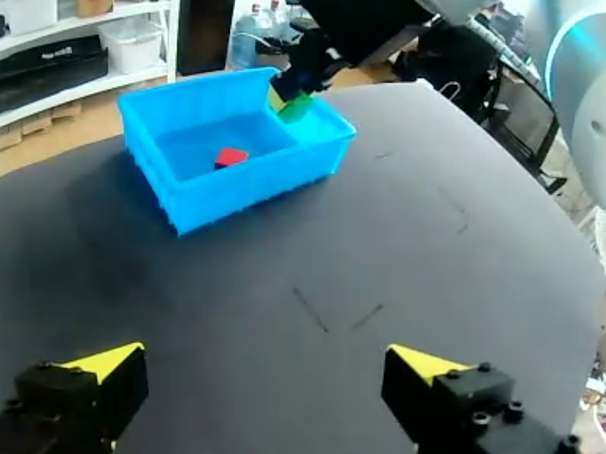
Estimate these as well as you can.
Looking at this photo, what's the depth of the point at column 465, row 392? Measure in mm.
66
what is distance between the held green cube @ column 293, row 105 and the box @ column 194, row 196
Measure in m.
0.129
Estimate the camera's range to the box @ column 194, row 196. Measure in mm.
273
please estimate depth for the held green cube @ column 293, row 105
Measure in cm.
30.6
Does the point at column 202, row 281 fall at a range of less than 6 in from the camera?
no
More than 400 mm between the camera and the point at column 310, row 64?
no
